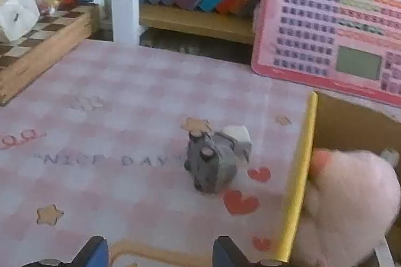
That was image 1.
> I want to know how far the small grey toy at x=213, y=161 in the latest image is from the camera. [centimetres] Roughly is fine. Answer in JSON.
{"answer_cm": 36}
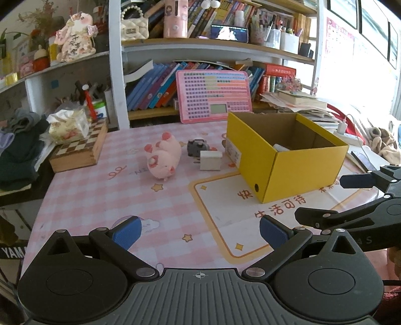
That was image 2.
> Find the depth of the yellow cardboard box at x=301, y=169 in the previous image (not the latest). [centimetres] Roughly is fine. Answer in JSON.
{"answer_cm": 23}
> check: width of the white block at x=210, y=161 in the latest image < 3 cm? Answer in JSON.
{"answer": false}
